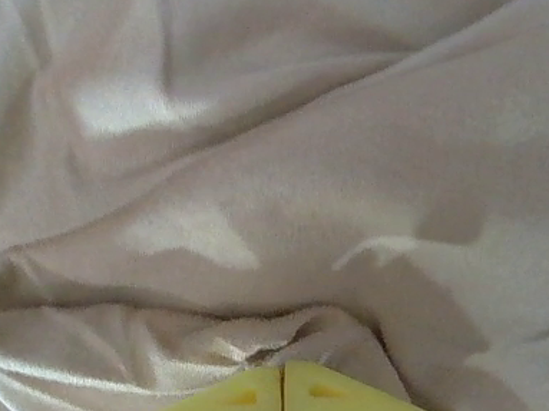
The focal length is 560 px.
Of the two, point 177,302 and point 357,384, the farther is point 177,302.
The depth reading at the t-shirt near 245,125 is 114 mm.
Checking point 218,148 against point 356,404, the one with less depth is point 356,404.
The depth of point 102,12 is 114 mm.
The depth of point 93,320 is 119 mm.
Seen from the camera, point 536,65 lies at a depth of 105 mm.
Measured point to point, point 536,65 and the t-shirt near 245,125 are 57 mm apart.
